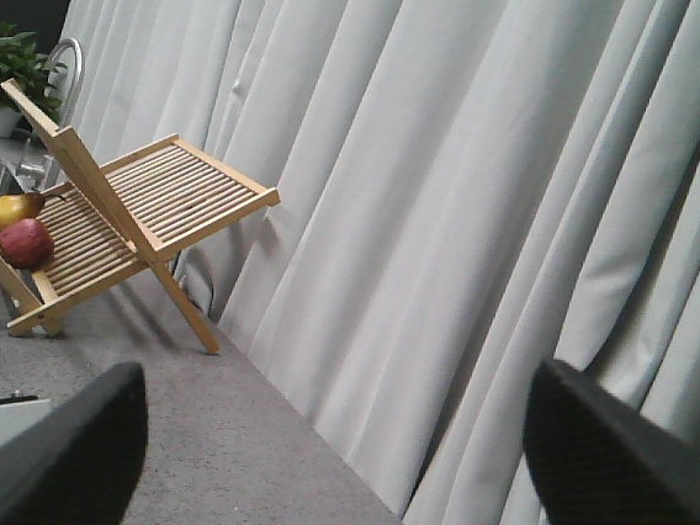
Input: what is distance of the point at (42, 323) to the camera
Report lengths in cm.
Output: 78.3 centimeters
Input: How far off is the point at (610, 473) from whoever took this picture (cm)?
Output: 8.8 centimeters
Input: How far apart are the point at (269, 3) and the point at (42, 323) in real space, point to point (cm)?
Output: 66.4 centimeters
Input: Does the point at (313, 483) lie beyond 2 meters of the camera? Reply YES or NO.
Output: NO
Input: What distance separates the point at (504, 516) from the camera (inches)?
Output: 24.1 inches
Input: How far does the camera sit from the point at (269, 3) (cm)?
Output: 107.0 centimeters
